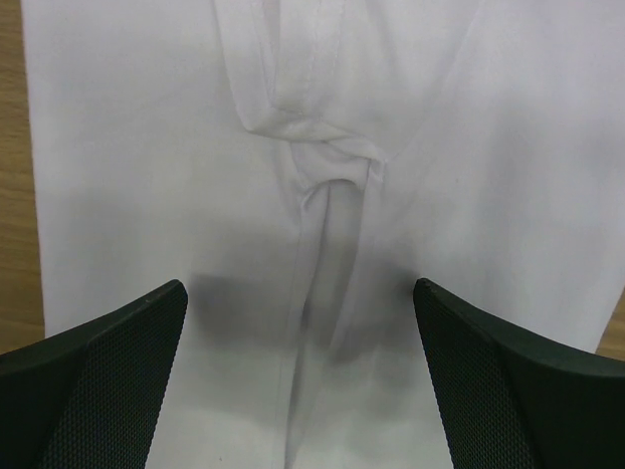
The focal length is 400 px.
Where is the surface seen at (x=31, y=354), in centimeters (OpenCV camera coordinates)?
(-5.9, 2.5, 8.1)

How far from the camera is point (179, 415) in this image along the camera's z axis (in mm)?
180

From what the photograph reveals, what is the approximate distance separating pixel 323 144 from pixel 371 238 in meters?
0.04

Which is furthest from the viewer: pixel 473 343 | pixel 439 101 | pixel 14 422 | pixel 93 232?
pixel 93 232

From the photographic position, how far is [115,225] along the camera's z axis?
0.16 metres

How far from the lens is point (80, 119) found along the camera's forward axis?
15.0cm

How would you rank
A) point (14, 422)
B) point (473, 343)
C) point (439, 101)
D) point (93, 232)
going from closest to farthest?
point (14, 422), point (473, 343), point (439, 101), point (93, 232)

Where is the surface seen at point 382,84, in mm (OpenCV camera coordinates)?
(25, -53, 140)

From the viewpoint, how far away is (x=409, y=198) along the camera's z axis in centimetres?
14.9

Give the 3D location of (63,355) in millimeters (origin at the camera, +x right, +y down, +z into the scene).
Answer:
(-52, 25, 81)

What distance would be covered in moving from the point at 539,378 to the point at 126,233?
15.0 centimetres

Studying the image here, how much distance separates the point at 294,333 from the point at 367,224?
5.5cm

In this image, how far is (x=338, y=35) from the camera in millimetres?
137

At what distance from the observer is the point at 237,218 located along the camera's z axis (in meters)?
0.15

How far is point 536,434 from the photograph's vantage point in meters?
0.07

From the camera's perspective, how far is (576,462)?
0.06 metres

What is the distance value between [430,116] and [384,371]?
0.343 ft

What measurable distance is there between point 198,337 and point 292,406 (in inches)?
2.04

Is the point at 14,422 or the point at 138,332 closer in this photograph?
the point at 14,422

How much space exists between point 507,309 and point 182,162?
141 mm

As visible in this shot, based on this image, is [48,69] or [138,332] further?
[48,69]

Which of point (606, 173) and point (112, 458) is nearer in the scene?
point (112, 458)

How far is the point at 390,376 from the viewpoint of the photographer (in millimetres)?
168
